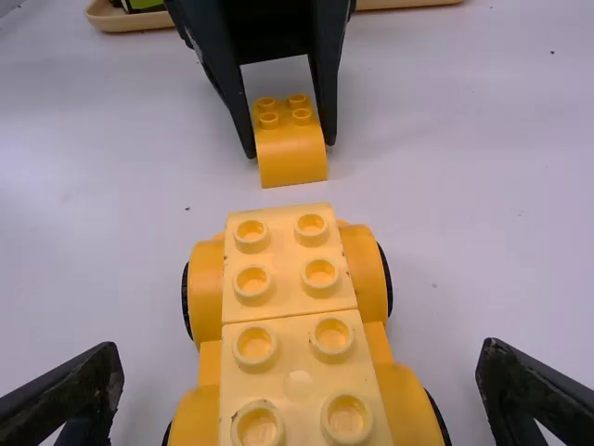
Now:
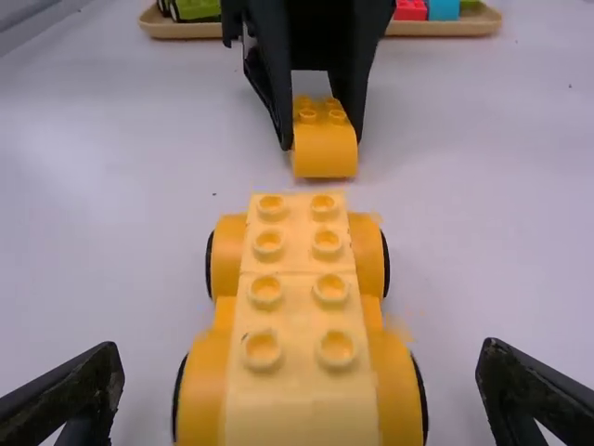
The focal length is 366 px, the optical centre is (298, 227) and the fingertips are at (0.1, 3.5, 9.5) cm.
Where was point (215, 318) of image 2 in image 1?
[200, 372]
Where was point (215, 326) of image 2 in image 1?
[200, 383]
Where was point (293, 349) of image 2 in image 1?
[296, 424]
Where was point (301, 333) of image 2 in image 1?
[302, 399]
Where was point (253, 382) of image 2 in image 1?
out of view
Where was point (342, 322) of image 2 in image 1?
[349, 380]
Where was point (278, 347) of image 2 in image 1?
[277, 424]
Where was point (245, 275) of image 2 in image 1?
[228, 326]
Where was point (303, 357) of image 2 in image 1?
[308, 433]
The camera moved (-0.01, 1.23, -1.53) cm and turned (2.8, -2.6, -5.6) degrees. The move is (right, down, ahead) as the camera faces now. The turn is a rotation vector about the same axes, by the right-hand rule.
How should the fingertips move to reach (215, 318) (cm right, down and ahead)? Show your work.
Match in image 1: (200, 372)
Lens distortion: small
With the camera's turn undone = (200, 372) rotated by (-2.8, 2.6, 5.6) degrees = (201, 382)
Parallax in y = 382 - 318 = 64 px
Pixels from centre = 382 - 227 = 155 px
Depth = (focal length * move down - pixels from centre * move ahead) / parallax = (366 * 1.23 - 155 * (-1.53)) / 64 = (450.18 - (-237.15)) / 64 = 687.33 / 64 = 10.7 cm
Right of the camera = (x - centre x) * depth / focal length = (215 - 298) * 10.7 / 366 = -2.4 cm
Down from the camera = (y - centre y) * depth / focal length = (318 - 227) * 10.7 / 366 = 2.7 cm
Offset = (right, down, depth) - fingertips = (-2.4, 2.7, 10.7) - (0.1, 3.5, 9.5) = (-2.5, -0.8, 1.2) cm
Between the fingers? maybe
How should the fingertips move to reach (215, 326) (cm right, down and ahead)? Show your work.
Match in image 1: (200, 383)
Lens distortion: small
With the camera's turn undone = (200, 383) rotated by (-2.8, 2.6, 5.6) degrees = (200, 393)
Parallax in y = 393 - 326 = 67 px
Pixels from centre = 393 - 227 = 166 px
Depth = (focal length * move down - pixels from centre * move ahead) / parallax = (366 * 1.23 - 166 * (-1.53)) / 67 = (450.18 - (-253.98)) / 67 = 704.16 / 67 = 10.5 cm
Right of the camera = (x - centre x) * depth / focal length = (215 - 298) * 10.5 / 366 = -2.4 cm
Down from the camera = (y - centre y) * depth / focal length = (326 - 227) * 10.5 / 366 = 2.8 cm
Offset = (right, down, depth) - fingertips = (-2.4, 2.8, 10.5) - (0.1, 3.5, 9.5) = (-2.5, -0.7, 1.0) cm
Between the fingers? maybe
